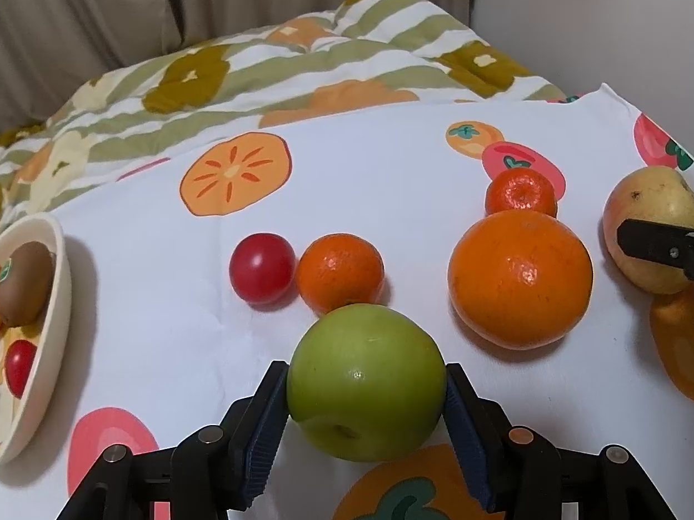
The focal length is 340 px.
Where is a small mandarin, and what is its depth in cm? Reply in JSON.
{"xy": [340, 273], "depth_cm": 13.2}
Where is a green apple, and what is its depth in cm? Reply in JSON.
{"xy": [367, 382], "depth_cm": 8.9}
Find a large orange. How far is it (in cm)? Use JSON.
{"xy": [520, 277], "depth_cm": 11.0}
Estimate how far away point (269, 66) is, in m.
0.582
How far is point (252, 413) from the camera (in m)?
0.084
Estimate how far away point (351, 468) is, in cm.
12.0
